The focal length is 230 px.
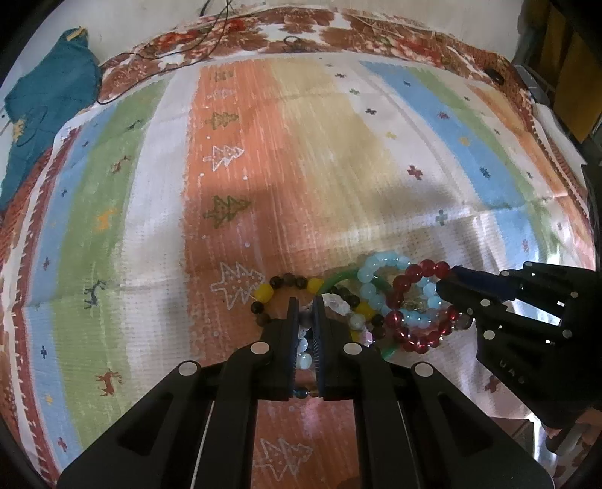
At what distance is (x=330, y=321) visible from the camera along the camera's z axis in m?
0.097

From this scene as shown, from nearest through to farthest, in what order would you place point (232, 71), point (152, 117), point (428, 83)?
point (152, 117)
point (232, 71)
point (428, 83)

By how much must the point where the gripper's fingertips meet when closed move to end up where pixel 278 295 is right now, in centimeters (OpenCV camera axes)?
(-1.9, 0.0, 3.5)

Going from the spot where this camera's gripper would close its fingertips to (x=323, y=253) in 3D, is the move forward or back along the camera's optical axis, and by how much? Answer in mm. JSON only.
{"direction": "forward", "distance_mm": 48}

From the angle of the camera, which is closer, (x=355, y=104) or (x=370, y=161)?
(x=370, y=161)

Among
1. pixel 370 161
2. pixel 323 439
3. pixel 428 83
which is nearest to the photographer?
pixel 323 439

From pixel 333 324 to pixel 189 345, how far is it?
0.370 ft

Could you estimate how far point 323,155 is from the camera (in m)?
0.220

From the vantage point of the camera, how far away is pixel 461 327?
0.506 ft

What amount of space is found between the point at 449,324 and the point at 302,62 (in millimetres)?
460

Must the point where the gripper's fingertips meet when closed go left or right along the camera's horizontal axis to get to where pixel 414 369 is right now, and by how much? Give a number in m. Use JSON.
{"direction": "right", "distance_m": 0.038}

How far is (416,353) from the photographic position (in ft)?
0.493

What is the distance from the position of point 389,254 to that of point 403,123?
201mm

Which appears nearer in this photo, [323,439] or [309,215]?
[323,439]

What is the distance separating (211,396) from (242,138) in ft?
0.779

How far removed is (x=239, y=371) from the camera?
6.5 cm

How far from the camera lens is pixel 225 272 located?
16.8 cm

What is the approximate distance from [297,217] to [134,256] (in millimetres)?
149

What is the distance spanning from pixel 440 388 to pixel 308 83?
37.5cm

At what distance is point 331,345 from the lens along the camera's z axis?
0.272 ft

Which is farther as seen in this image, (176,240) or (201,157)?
(201,157)

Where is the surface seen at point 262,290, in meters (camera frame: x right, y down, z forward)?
(-0.031, 0.031, 0.165)

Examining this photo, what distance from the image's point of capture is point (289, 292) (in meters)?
0.168

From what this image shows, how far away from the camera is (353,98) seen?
0.898 feet

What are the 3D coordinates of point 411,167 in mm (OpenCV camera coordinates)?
(115, -87, 220)

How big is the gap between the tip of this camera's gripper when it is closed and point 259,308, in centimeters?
4.4

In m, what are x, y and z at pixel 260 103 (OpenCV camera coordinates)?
(-0.059, -0.188, 0.255)
